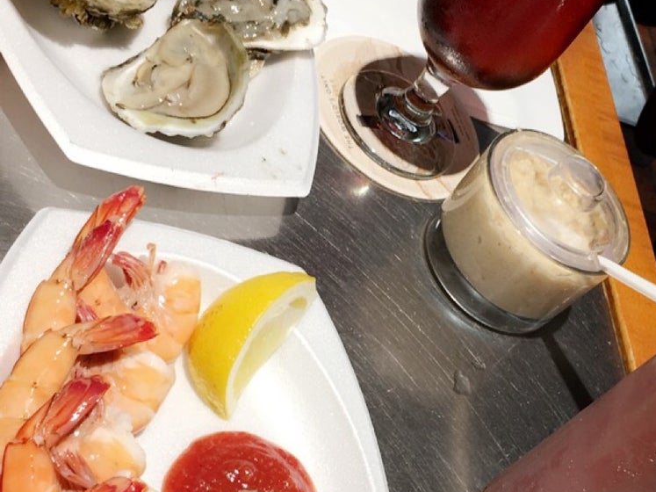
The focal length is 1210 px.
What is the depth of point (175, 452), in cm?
40.7
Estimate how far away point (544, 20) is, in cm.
49.6
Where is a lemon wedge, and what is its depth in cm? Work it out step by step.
Pixel: (245, 333)
Endpoints: (197, 390), (296, 271)
Span in the image = √((296 − 197)² + (390 − 271)²) = 155 px
Actual span ≈ 5.3 cm
Depth = focal length × actual span / span in the image = 1210 × 5.3 / 155 = 41.4 cm
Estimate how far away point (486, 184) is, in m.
0.493
